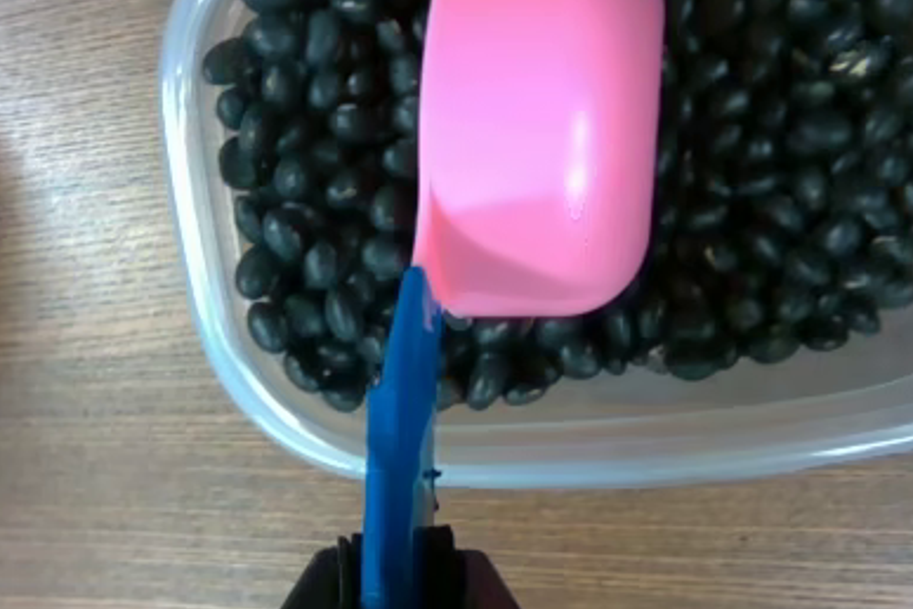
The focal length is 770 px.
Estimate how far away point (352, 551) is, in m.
0.089
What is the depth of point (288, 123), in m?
0.147
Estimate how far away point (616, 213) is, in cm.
12.8
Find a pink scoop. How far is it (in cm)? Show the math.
Position in the image: (546, 12)
Edges: (420, 111), (655, 128)
Apparent size = √((655 - 420)² + (128 - 111)²) = 236 px
Physical size ≈ 3.9 cm
Depth = focal length × physical size / apparent size = 770 × 3.9 / 236 = 12.7 cm
